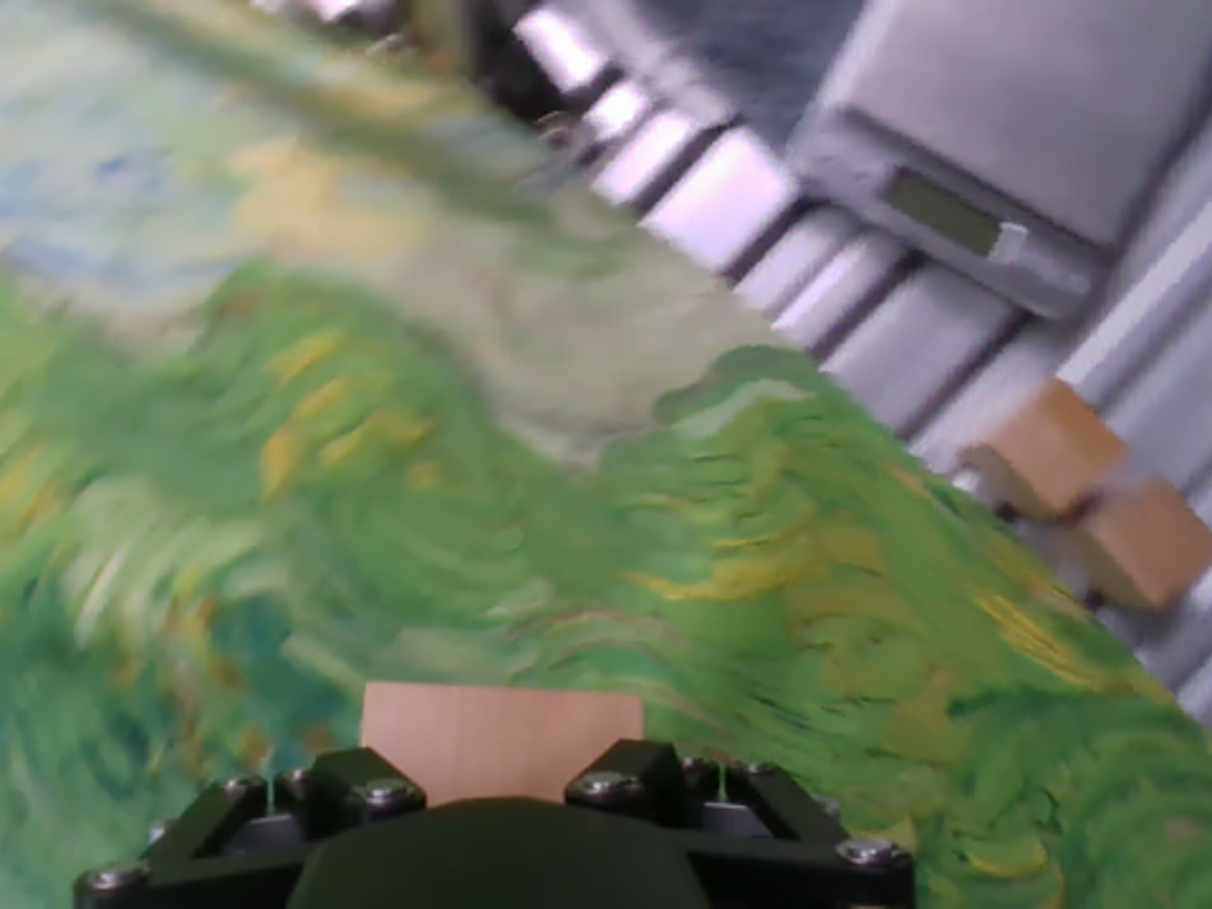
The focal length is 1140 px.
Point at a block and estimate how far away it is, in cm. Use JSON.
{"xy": [1049, 455], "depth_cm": 37.9}
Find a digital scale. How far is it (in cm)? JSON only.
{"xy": [1003, 112], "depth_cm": 40.2}
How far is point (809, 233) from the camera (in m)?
0.40
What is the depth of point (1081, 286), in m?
0.39
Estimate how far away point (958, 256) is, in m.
0.40
